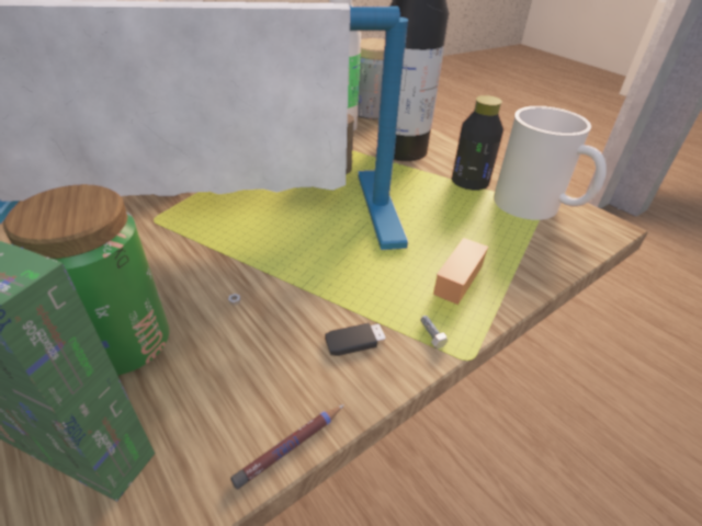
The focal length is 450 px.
**Question:** Can you measure the spot at pixel <555, 186> to the mug at <544, 163> (cm)?
**Answer:** 3.5

**Question:** Depth of the pen at <283, 448> from the viewer (cm)?
**Answer:** 29.8

**Question:** Work out whether the mug at <544, 163> or the jar at <98, 265> is the more distant one.
**Answer:** mug

